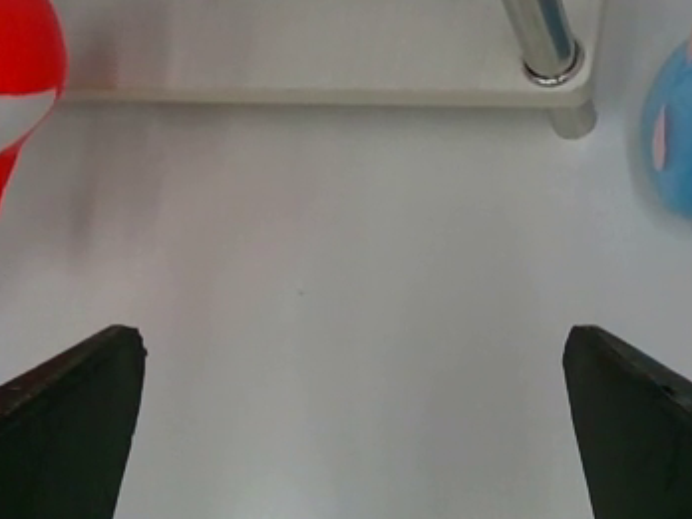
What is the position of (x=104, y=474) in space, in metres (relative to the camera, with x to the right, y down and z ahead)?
(-0.040, 0.035, 0.130)

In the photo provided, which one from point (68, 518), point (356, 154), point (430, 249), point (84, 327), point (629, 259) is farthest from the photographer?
point (84, 327)

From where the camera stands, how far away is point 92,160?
57.5cm

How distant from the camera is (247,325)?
1.549 ft

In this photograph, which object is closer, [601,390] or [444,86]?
[601,390]

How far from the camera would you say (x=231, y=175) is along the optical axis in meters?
0.515

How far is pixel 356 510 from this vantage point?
1.339 ft

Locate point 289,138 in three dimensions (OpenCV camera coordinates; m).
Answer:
(-0.036, -0.079, 0.506)

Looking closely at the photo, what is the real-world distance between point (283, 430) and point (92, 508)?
32.1cm

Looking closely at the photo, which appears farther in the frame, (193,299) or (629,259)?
(193,299)

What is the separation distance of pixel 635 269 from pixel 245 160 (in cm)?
25.6

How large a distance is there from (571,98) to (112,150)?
343mm

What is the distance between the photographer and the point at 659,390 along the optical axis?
10.7 cm

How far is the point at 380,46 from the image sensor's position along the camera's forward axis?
420 mm

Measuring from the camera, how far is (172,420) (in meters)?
0.472

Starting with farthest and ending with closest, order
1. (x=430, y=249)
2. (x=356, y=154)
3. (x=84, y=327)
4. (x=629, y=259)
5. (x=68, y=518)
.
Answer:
(x=84, y=327)
(x=356, y=154)
(x=430, y=249)
(x=629, y=259)
(x=68, y=518)

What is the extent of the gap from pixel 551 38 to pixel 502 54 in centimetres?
4.5

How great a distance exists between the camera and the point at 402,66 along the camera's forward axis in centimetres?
40.9

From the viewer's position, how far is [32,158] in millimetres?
602

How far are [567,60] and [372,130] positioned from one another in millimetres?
150

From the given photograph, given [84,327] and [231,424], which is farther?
[84,327]

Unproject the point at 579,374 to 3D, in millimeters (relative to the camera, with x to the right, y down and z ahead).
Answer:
(43, 21, 142)

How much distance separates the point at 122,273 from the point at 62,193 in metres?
0.095
